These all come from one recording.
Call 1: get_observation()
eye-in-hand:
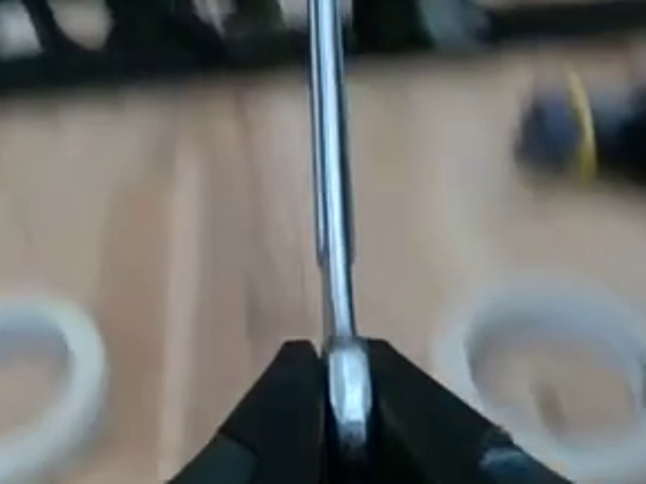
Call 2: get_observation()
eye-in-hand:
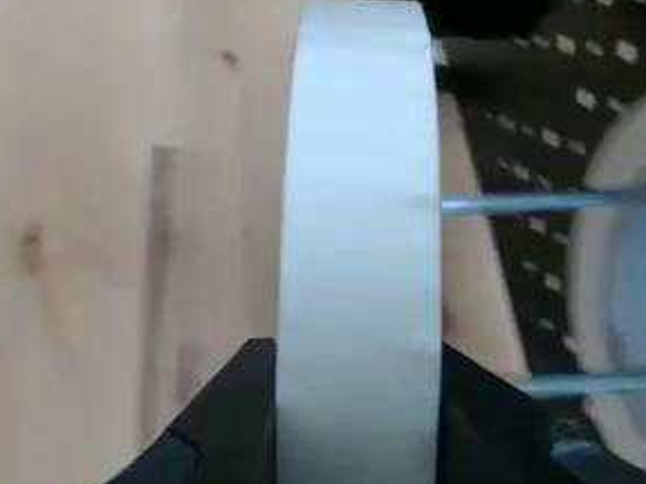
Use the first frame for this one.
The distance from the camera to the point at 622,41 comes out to 24 inches.
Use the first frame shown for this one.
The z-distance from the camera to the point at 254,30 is 24 inches.
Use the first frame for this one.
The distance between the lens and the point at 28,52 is 24 inches.
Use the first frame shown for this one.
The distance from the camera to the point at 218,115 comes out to 22 inches.
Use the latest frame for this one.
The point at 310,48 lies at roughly 4 inches from the camera.
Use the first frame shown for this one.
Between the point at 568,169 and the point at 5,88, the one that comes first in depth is the point at 568,169.
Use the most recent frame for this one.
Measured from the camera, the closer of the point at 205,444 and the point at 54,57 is the point at 205,444.
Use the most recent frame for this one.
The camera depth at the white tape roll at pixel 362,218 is 3 inches.
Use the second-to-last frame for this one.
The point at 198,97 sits 23 inches from the camera.
